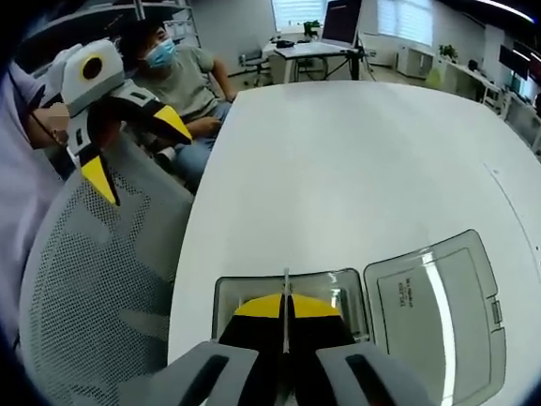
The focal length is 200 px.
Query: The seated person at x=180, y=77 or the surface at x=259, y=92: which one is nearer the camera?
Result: The surface at x=259, y=92.
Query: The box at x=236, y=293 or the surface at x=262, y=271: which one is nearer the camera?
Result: The box at x=236, y=293.
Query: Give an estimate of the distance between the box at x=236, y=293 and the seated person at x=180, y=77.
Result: 0.963 m.
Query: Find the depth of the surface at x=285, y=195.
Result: 0.259 m.
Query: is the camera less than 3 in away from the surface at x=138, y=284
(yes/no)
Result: No.
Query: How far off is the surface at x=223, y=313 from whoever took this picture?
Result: 0.140 m.
